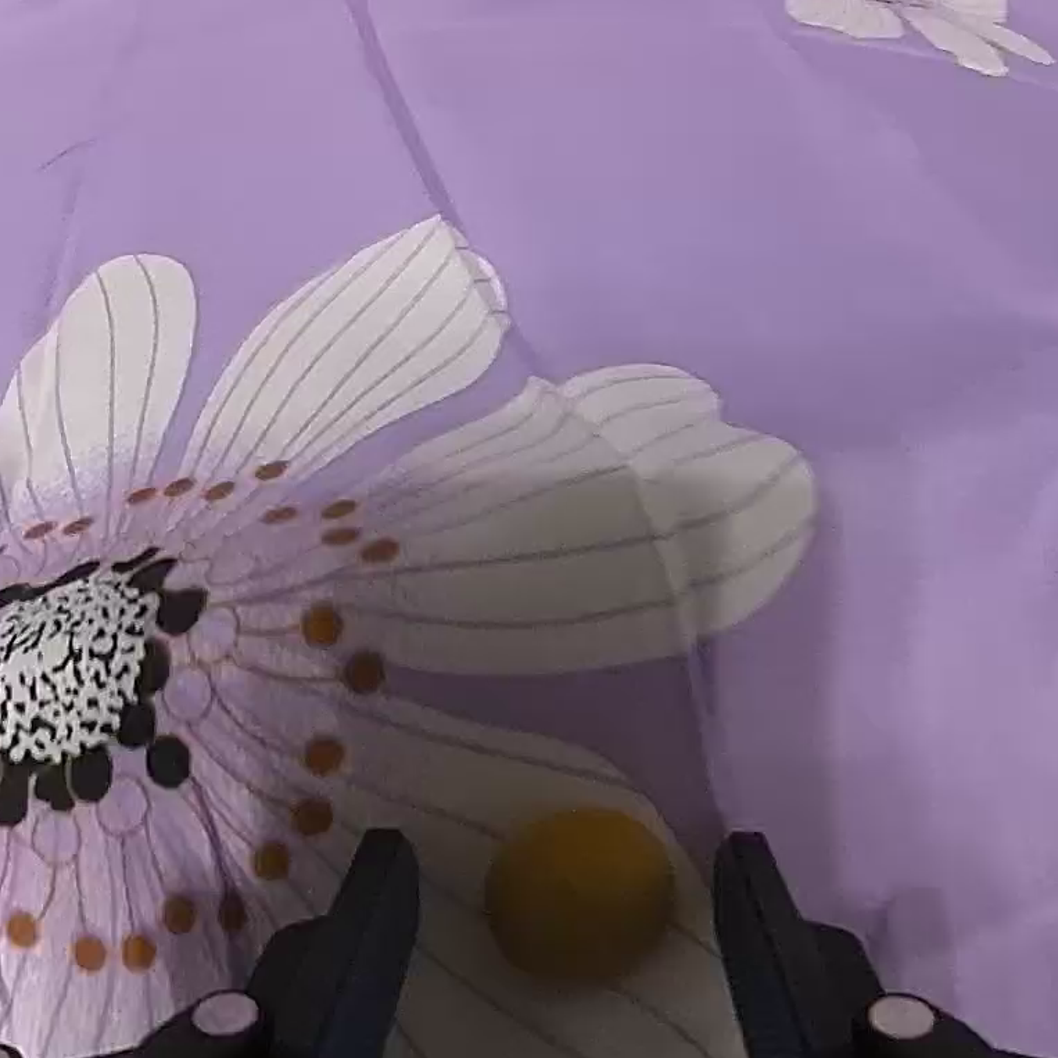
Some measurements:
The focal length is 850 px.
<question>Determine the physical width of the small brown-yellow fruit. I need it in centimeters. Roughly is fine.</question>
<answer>around 3 centimetres</answer>
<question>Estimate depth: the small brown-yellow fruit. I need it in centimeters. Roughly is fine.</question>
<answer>around 11 centimetres</answer>
